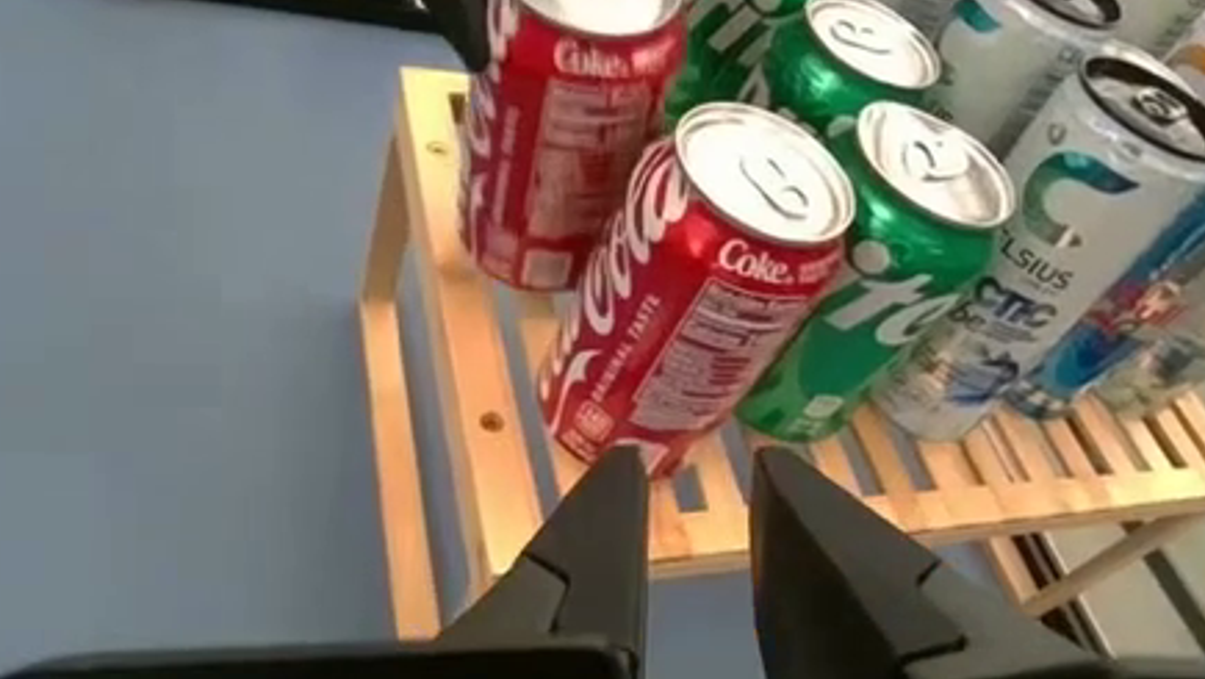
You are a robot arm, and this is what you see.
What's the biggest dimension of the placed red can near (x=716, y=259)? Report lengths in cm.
12.6
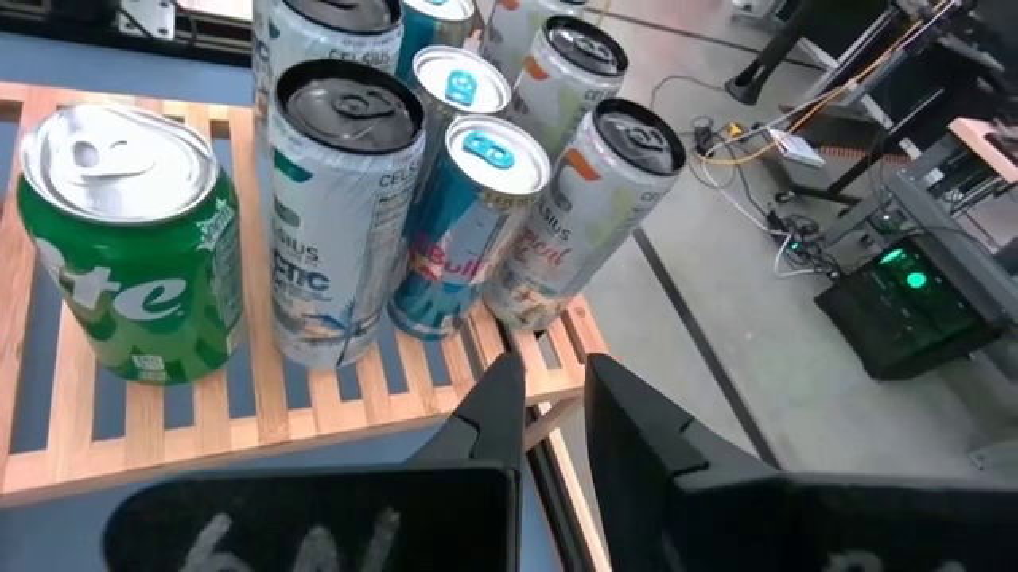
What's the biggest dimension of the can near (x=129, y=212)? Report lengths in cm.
12.6
